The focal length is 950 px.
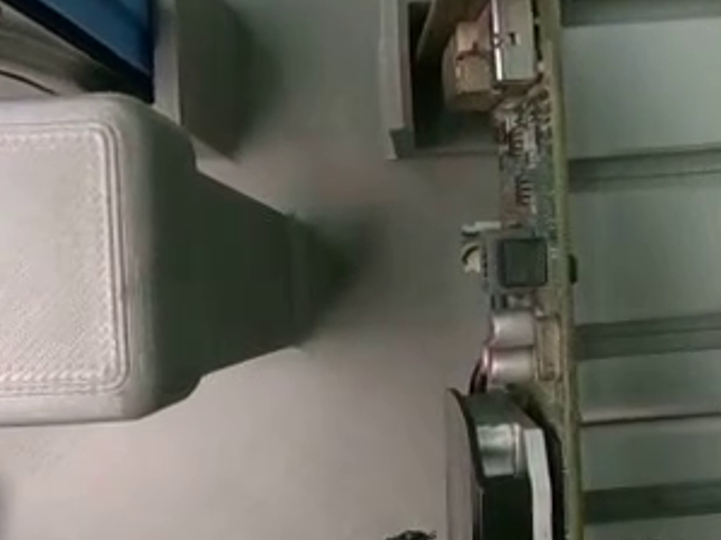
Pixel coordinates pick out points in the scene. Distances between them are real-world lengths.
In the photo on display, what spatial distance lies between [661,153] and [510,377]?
9.5 centimetres

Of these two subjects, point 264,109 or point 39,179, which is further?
point 264,109

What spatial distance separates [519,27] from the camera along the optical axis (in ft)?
0.46

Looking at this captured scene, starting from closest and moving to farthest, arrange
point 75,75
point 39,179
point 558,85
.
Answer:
point 39,179 → point 558,85 → point 75,75

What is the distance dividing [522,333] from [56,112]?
0.286ft

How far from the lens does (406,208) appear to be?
0.22m

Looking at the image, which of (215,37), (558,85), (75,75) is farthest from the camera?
(215,37)

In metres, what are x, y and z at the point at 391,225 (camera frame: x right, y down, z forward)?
(0.008, -0.010, 0.224)

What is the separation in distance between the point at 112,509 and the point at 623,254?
0.444 feet

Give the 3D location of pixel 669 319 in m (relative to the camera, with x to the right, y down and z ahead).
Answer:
(0.074, 0.012, 0.222)

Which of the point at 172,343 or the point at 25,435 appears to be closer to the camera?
the point at 172,343

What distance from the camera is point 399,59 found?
18.6cm

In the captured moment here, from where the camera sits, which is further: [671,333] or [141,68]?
[671,333]

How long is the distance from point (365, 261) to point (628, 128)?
0.07m

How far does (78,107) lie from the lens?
0.09m

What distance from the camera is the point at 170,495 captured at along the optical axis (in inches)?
8.98

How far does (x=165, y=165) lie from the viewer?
8.9cm

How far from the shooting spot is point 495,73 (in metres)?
0.14

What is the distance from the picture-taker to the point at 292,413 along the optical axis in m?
0.23

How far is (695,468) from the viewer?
221mm

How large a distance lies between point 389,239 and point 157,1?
7.3 centimetres

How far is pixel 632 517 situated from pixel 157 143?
17.4 cm

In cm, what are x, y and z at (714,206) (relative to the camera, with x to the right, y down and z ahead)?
(8.5, -1.5, 22.0)
